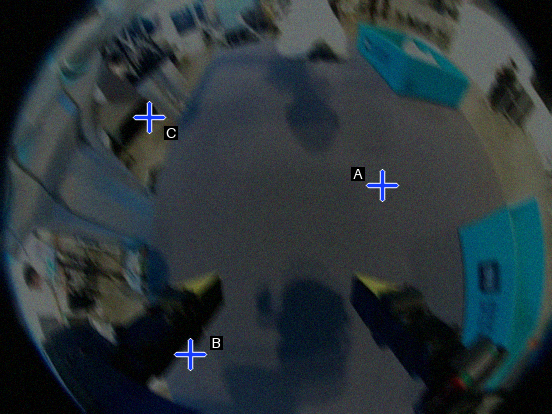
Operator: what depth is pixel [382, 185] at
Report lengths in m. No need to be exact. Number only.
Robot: 0.29
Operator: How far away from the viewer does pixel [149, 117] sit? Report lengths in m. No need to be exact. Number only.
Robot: 1.73
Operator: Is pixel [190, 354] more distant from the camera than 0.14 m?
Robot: Yes.
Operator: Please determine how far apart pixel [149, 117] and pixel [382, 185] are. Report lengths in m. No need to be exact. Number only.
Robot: 2.86
